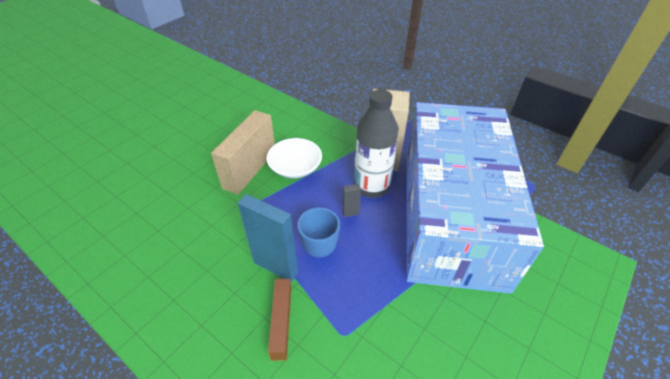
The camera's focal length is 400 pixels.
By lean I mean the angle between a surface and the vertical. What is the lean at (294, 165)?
roughly 90°
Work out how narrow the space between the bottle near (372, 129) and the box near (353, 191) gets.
roughly 30mm
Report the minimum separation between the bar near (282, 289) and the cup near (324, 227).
roughly 51mm
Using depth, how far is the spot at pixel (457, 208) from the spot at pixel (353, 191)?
roughly 150mm
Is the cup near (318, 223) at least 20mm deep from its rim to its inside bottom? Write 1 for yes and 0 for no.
1
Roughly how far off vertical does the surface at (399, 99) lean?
roughly 90°
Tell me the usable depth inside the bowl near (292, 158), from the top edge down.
roughly 24mm
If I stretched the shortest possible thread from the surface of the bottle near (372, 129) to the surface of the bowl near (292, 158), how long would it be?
roughly 57mm
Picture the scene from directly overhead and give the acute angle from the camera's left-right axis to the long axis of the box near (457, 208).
roughly 83°
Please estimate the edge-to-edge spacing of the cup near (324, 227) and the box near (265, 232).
roughly 28mm
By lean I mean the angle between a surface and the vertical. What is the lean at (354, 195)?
roughly 0°
